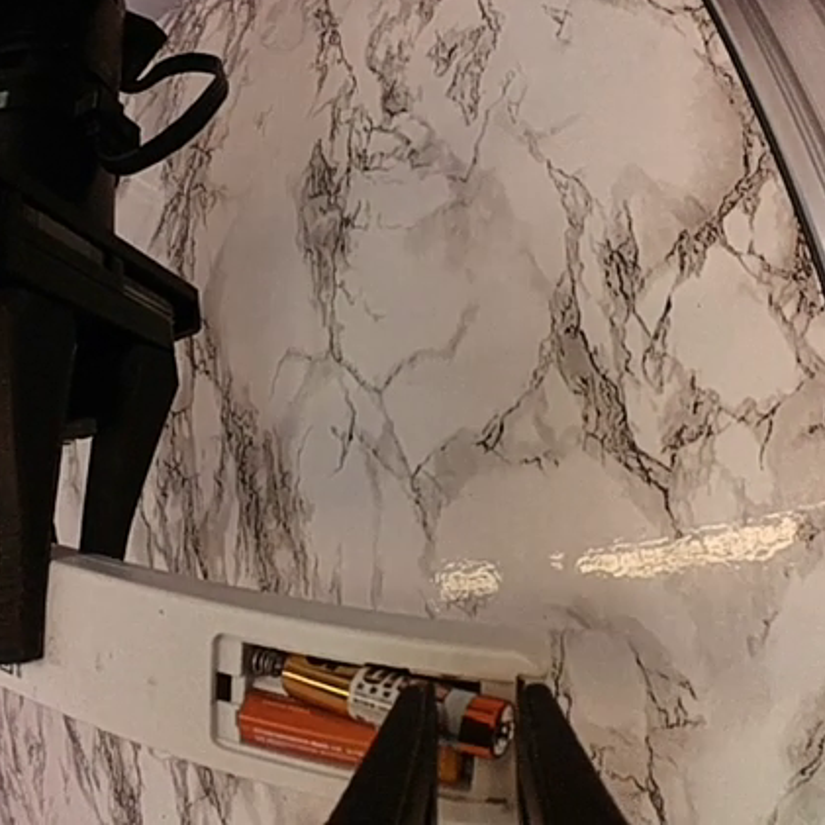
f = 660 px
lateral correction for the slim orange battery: Left.
